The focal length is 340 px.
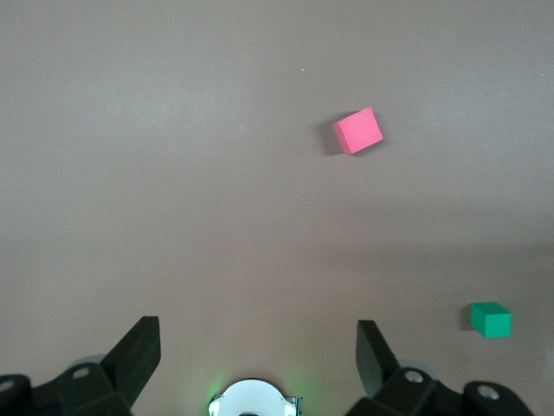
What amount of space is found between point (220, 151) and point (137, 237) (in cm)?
24.0

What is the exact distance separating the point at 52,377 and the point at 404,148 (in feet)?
2.870

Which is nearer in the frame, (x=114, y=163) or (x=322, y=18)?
(x=322, y=18)

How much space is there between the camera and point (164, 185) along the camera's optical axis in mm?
642

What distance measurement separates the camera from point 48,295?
0.685m

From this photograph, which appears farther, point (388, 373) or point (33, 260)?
point (33, 260)

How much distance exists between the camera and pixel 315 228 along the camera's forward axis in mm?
658

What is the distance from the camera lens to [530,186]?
25.31 inches

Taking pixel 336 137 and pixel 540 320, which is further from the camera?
pixel 540 320

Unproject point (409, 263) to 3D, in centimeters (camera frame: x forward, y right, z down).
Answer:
(67.2, 26.2, 10.5)

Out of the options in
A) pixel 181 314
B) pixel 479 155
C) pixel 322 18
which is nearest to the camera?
pixel 322 18

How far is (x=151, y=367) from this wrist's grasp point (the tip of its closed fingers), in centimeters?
5.0

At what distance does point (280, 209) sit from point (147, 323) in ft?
1.688

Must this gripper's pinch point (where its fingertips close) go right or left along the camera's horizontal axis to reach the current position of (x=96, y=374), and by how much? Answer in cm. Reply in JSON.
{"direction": "left", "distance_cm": 4.7}

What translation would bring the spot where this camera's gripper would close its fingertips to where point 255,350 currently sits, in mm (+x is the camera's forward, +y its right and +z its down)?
(544, -40, 231)

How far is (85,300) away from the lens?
27.05 inches

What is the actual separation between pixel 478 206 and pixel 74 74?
0.800 meters

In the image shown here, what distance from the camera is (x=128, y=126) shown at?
24.47 inches

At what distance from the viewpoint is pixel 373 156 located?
63.2cm

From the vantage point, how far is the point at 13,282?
0.680m

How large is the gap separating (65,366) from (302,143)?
68.8cm

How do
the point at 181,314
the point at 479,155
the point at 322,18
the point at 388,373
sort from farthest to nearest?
the point at 181,314, the point at 479,155, the point at 322,18, the point at 388,373

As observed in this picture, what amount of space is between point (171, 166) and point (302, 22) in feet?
1.154

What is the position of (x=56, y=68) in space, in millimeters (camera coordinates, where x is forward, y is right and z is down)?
(602, -404, -260)

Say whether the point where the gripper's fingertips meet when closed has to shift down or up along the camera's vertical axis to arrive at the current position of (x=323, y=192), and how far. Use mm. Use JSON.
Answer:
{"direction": "up", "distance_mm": 98}

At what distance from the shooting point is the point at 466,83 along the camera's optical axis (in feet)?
1.993

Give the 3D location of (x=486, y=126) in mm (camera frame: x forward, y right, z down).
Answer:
(622, 386, -160)
